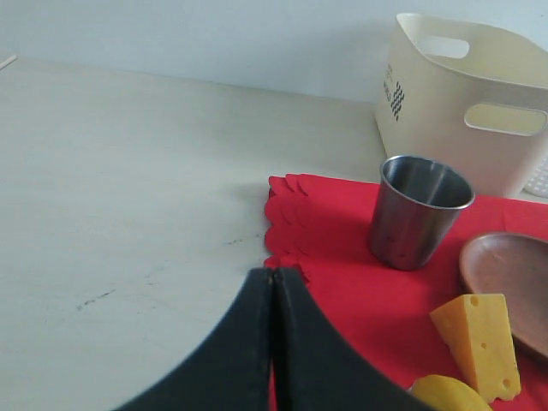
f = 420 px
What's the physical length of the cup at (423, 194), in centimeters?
9.6 centimeters
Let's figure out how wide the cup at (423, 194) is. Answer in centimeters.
6.3 centimeters
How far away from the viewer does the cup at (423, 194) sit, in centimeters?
36.9 centimeters
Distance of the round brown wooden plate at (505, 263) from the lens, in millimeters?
376 millimeters
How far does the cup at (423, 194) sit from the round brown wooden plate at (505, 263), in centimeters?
9.6 centimeters
